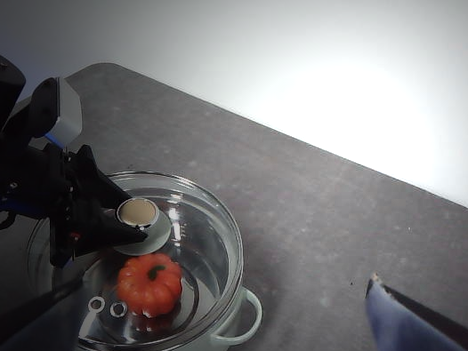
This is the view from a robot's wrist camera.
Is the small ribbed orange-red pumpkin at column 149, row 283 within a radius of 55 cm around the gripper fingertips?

yes

